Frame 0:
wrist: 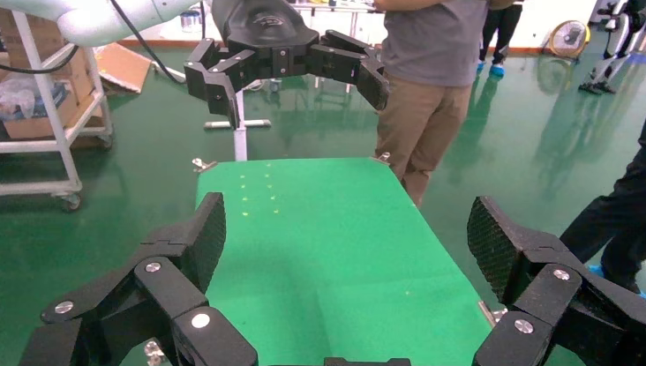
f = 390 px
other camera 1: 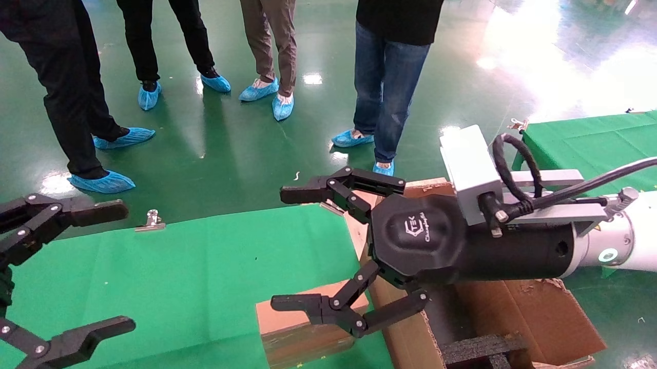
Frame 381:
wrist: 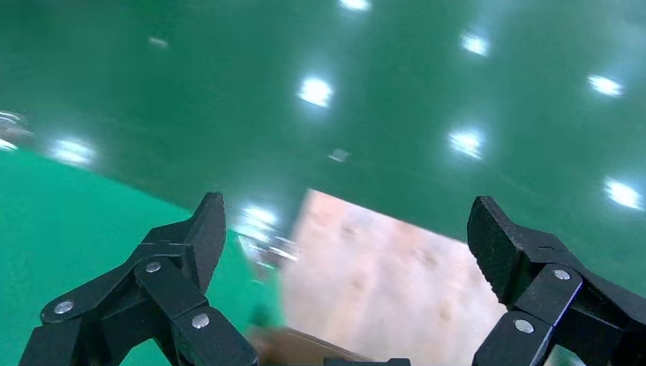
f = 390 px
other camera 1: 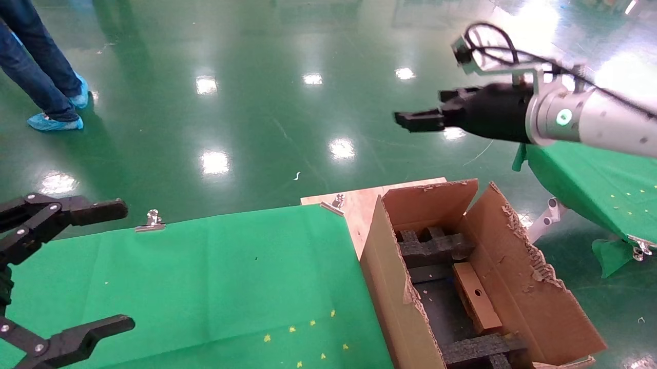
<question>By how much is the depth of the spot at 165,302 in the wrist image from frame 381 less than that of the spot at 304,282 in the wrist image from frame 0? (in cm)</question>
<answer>75.3 cm</answer>
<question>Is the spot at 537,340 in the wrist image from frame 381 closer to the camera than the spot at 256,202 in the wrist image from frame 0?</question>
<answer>yep</answer>
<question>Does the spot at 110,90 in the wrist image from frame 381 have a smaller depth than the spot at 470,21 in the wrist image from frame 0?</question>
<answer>yep</answer>
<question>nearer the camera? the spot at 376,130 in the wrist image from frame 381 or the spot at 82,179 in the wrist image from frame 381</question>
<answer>the spot at 82,179 in the wrist image from frame 381</answer>
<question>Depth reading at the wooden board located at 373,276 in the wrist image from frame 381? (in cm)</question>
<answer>approx. 58.3 cm</answer>
